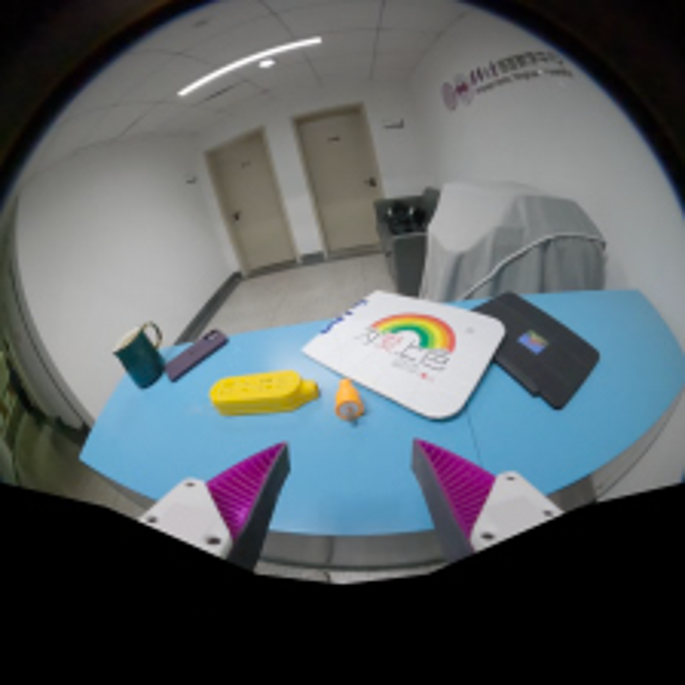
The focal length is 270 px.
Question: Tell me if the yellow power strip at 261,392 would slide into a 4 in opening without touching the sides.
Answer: yes

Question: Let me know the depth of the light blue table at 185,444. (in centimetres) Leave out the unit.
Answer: 34.0

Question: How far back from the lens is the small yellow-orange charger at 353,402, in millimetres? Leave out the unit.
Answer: 321

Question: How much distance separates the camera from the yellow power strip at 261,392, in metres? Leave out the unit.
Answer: 0.358

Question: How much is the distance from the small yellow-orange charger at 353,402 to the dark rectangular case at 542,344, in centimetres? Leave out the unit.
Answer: 31.5

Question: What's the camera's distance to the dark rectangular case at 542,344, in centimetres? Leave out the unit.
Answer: 33.9

